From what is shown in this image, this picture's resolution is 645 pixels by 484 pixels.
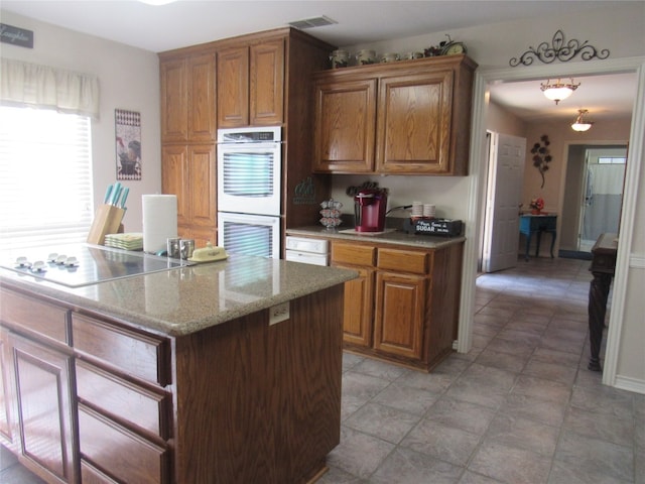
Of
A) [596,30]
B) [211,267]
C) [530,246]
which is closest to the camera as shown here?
[211,267]

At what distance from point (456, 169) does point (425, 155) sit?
0.75 ft

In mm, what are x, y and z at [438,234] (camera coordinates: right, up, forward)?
(842, 55, 3324)

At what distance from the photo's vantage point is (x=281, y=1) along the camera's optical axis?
290cm

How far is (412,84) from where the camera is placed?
10.6ft

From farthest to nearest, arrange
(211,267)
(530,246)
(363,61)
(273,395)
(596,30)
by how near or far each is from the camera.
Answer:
(530,246) → (363,61) → (596,30) → (211,267) → (273,395)

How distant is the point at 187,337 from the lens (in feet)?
4.35

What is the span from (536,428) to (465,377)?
0.65 m

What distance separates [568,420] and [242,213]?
105 inches

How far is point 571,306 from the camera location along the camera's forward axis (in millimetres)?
4922

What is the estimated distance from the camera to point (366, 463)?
212cm

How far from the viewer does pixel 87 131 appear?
3.74 m

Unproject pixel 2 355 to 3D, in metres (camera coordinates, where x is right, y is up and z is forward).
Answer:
(-1.36, -0.48, 1.95)

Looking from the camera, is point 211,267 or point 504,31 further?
point 504,31

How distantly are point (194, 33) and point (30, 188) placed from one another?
1.71m

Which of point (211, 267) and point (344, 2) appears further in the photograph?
point (344, 2)

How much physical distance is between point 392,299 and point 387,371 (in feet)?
1.60

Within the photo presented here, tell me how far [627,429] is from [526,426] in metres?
0.53

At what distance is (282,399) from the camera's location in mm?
1734

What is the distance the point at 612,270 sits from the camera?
3062 mm

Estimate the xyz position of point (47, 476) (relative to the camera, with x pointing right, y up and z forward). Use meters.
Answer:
(-1.09, -0.93, 1.83)

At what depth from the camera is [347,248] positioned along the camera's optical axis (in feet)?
10.9
